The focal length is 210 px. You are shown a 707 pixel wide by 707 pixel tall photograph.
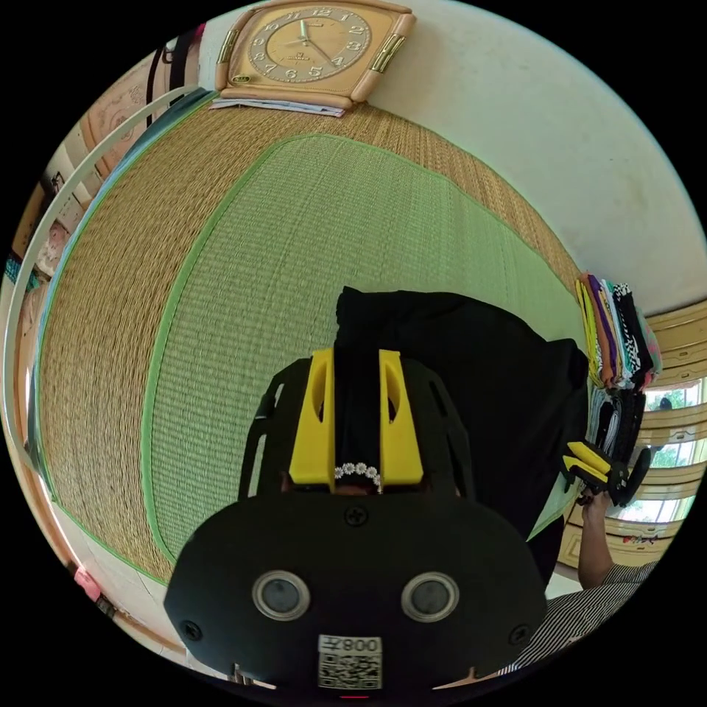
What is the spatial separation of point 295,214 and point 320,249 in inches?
2.35

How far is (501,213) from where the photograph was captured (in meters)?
0.351

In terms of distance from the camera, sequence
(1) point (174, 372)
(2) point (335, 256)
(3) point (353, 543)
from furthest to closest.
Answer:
(2) point (335, 256), (1) point (174, 372), (3) point (353, 543)

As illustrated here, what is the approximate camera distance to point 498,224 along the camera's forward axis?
0.336m

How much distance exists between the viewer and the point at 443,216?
279 millimetres

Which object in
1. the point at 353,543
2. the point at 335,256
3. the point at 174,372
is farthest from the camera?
the point at 335,256

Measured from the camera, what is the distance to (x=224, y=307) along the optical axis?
0.577ft

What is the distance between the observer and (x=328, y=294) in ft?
0.689

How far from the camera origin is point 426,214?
10.53 inches

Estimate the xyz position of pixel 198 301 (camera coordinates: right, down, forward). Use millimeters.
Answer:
(-158, -58, 167)

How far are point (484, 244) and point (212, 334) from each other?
0.446 m

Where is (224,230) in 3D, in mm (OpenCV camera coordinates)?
(-150, -148, 180)

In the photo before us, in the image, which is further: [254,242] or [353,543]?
[254,242]

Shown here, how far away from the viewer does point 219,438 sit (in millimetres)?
162

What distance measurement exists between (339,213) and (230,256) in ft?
0.467

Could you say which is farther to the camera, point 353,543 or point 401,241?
point 401,241

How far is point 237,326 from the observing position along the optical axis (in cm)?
17.9

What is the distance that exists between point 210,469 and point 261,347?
132mm

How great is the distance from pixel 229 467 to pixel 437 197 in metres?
0.488

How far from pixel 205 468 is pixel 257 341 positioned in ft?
0.449

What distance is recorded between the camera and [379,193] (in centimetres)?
24.6

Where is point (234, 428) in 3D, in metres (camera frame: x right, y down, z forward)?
(-0.114, 0.064, 0.168)
